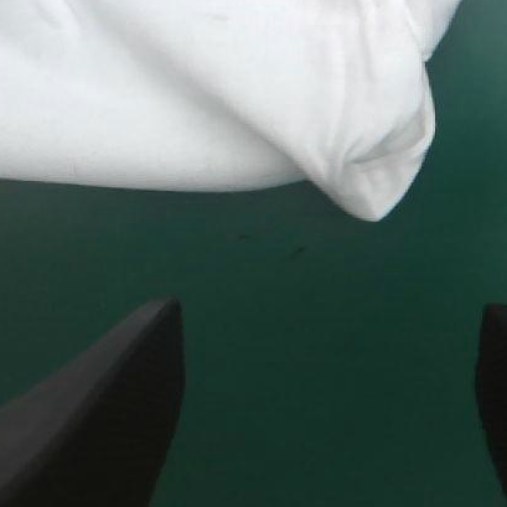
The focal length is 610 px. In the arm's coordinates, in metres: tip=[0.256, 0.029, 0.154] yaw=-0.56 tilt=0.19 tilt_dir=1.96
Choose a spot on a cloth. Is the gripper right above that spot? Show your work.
Cloth: pixel (166, 52)
Going straight down, the gripper lands at: (365, 223)
Error right in the image ≈ -0.060 m
Error up in the image ≈ 0.053 m
Image right, in the arm's axes = (cos(yaw), sin(yaw)) = (cos(-0.56), sin(-0.56)) = (0.847, -0.531)
Image up, in the arm's axes = (-sin(yaw), cos(yaw)) = (0.531, 0.847)
Move = error right × image right + error up × image up = -0.060 × (0.847, -0.531) + 0.053 × (0.531, 0.847) = (-0.023, 0.077) m
New position = tip + move = (0.256, 0.029) + (-0.023, 0.077) = (0.233, 0.106) m
Length of the move = √((-0.023)² + 0.077²) = 0.080 m
Lined up (within 0.02 m)? 0.080 ≥ 0.02, so no
